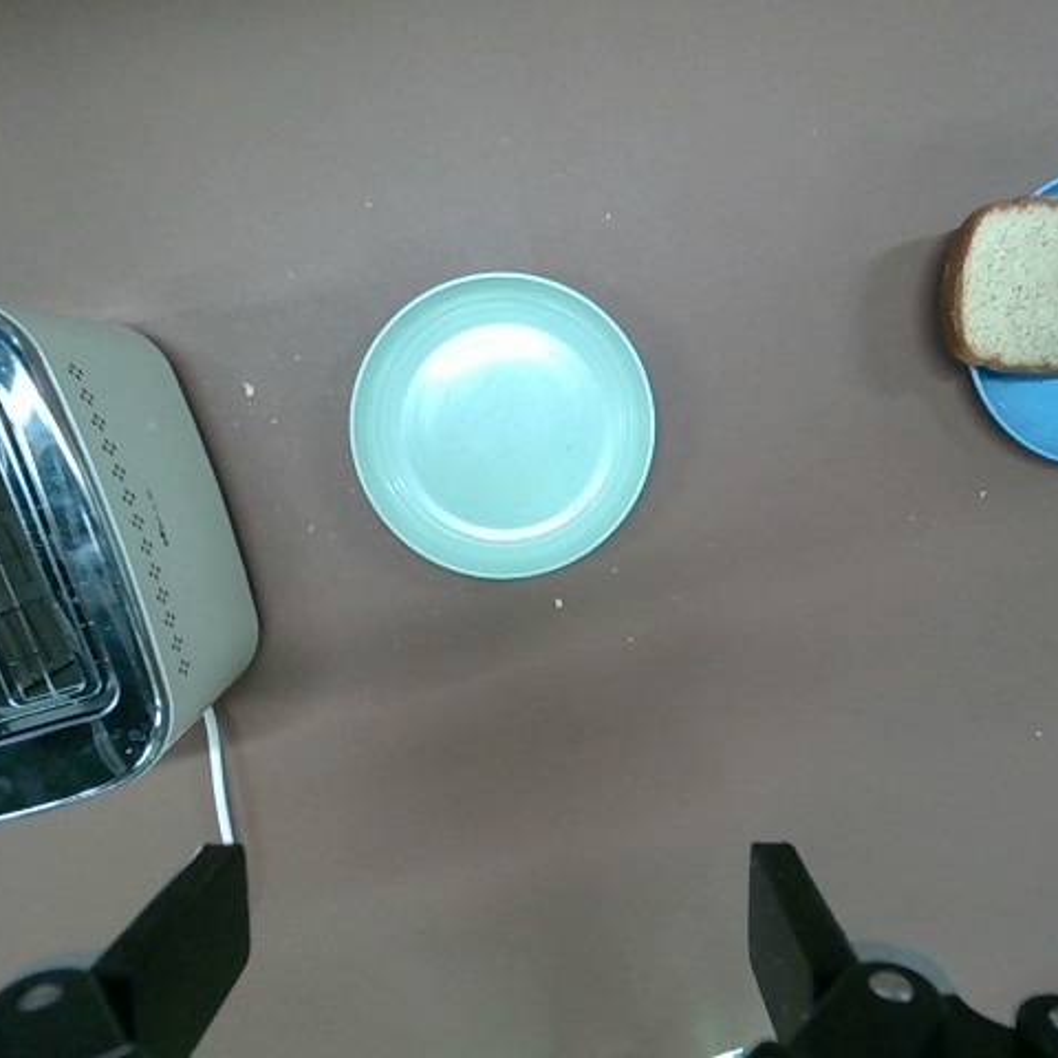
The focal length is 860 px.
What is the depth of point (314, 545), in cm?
58.8
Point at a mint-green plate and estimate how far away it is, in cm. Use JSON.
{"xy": [501, 419], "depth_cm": 57.5}
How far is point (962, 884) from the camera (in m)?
0.661
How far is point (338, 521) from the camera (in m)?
0.586
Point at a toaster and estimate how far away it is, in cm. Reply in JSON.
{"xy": [36, 446], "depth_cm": 39.1}
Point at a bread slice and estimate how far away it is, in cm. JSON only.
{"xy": [1037, 287], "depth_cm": 54.7}
